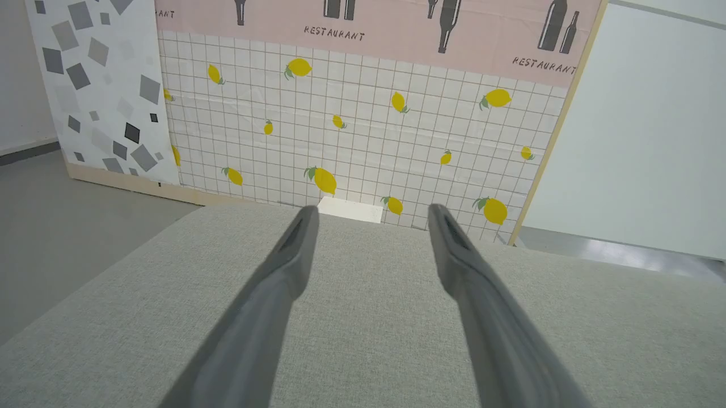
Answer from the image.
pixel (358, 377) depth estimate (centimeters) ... 22
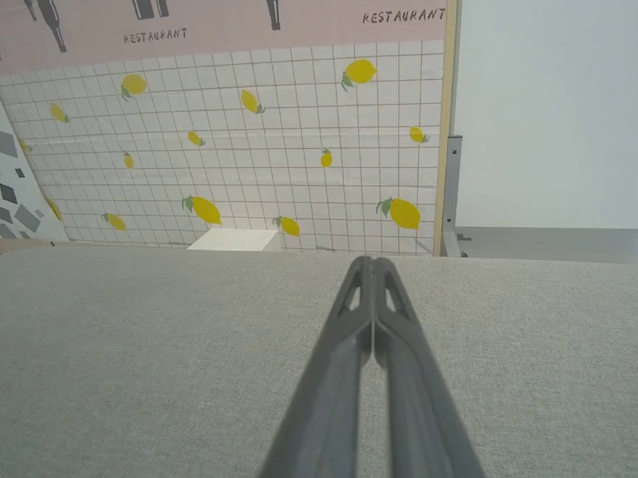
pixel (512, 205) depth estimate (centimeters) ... 103
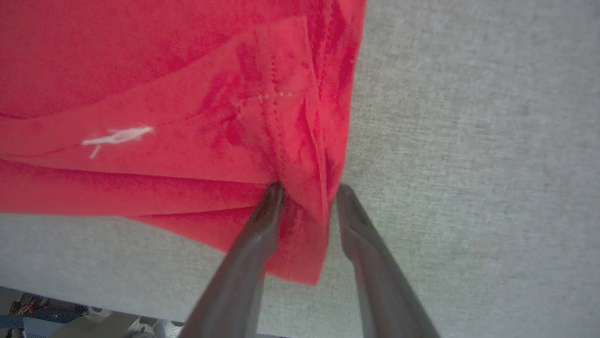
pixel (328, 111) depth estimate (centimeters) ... 9
